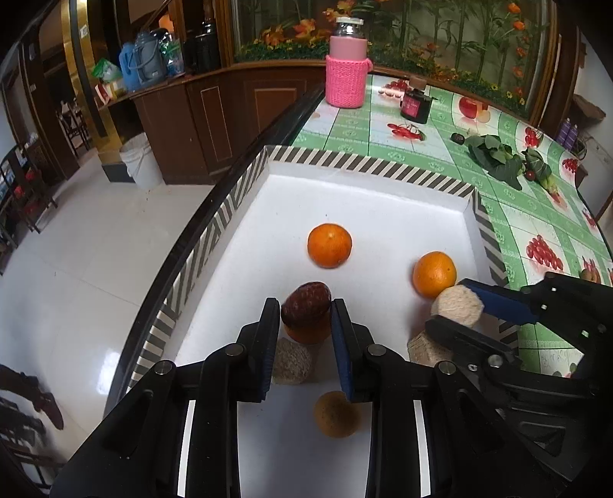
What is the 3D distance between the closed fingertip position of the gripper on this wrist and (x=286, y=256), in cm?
6.2

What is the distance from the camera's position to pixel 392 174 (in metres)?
0.21

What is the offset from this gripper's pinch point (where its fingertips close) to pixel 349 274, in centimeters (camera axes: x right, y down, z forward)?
(3.4, -1.7, 4.3)

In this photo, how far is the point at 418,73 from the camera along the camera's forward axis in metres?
0.84

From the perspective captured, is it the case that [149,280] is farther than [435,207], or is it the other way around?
[149,280]

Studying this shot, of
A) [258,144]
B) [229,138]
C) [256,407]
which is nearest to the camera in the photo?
[256,407]

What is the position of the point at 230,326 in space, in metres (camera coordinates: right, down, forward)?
(-0.050, 0.051, 0.148)

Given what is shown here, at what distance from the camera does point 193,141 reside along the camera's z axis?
3.826 feet

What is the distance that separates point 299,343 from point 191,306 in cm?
7.6

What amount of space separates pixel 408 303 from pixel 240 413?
0.445 feet

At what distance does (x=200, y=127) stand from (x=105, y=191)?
1.24m

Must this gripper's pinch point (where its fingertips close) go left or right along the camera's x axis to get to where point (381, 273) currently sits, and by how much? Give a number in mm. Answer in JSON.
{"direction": "right", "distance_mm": 59}

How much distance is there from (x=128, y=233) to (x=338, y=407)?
5.167 ft

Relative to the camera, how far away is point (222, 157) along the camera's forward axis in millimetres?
1350

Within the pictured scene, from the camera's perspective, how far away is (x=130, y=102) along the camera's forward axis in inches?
44.22

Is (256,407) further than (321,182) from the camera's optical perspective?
No

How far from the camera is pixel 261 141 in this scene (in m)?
0.29

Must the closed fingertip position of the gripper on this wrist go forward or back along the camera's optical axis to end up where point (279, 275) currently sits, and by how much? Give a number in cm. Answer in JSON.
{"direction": "forward", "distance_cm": 4.2}

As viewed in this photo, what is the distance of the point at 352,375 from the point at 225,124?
1454 millimetres

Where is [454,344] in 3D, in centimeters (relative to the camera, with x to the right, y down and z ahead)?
(7.6, 4.8, 9.5)

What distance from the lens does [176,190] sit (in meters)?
1.41

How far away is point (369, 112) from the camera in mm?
383

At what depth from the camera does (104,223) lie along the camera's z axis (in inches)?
49.51

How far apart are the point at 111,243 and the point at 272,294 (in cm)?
156.3

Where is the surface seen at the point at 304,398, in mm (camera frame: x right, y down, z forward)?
(0, 88, 121)

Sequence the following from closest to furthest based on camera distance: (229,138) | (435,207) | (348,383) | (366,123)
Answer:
(348,383)
(435,207)
(366,123)
(229,138)
